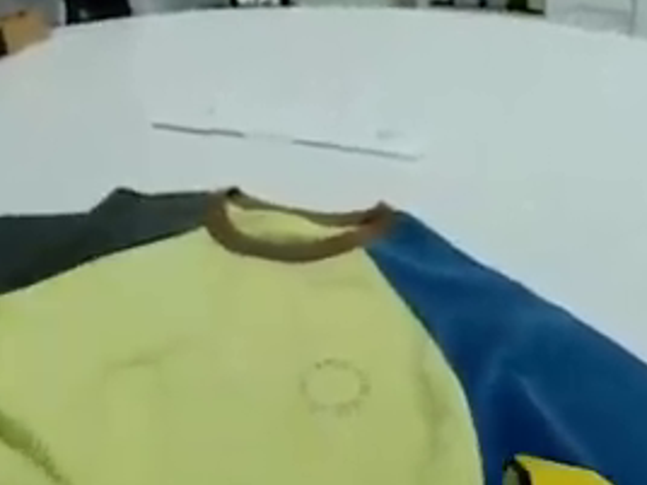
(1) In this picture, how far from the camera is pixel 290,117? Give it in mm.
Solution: around 498 millimeters
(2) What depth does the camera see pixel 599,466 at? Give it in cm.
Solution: around 18.7 centimeters
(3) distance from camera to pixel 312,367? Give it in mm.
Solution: around 246 millimeters
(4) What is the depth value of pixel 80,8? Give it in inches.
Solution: around 53.5 inches
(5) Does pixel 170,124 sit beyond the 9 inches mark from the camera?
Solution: yes
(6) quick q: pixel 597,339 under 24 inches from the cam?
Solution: yes
